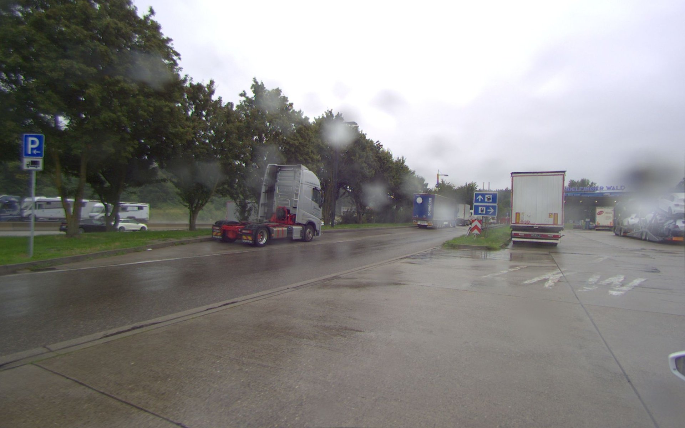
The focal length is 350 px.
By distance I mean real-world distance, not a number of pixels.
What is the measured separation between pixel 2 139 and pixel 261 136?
36.7ft

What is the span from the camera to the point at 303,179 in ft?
60.5

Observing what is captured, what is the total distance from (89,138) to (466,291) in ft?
63.1

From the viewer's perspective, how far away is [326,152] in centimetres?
2988

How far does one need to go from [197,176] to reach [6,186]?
73.9 meters

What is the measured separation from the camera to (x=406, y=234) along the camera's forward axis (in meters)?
42.1

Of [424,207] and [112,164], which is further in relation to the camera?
[424,207]

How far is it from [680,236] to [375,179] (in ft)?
87.9

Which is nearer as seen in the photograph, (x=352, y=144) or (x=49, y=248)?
(x=49, y=248)

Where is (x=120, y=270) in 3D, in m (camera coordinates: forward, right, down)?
(8.39, -5.36, 1.23)

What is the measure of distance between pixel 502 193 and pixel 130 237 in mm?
18262

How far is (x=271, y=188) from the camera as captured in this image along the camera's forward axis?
1891cm

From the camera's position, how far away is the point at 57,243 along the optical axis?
11.2 metres

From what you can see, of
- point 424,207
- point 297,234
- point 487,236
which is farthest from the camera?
point 424,207

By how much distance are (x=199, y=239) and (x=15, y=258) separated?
6.98m

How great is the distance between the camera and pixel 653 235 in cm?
2699

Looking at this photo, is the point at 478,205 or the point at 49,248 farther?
the point at 478,205

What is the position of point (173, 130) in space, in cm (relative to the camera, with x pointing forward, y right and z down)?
(1477, -721, -348)

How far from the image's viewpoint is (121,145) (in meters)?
15.5

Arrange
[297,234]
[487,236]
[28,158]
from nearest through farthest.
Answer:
[28,158], [297,234], [487,236]

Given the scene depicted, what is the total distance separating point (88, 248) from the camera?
10680 millimetres

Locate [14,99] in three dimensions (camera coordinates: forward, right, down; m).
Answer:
(12.28, -11.54, -3.94)

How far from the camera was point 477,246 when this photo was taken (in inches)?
787
